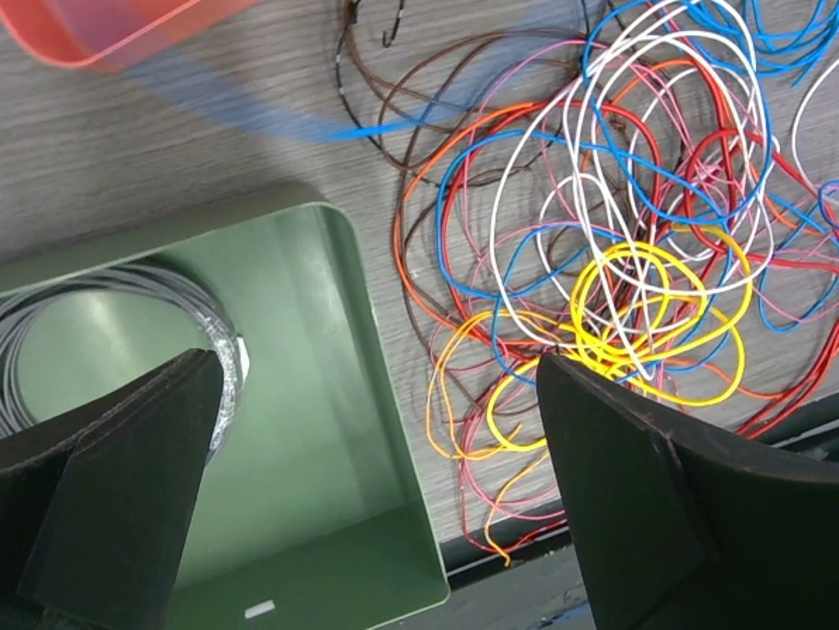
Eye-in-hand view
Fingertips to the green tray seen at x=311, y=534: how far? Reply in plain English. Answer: The distance from the fingertips to the green tray is 19.8 cm.
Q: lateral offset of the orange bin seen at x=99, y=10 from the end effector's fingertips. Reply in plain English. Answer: Seen from the wrist camera, the orange bin is offset from the fingertips by 10.5 cm to the left.
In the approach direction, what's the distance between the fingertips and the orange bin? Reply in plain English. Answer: Moving straight along its axis, the tool tip reaches the level of the orange bin after 13.3 cm.
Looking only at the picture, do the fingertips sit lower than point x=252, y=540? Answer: No.
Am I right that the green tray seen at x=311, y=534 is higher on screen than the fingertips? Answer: No.
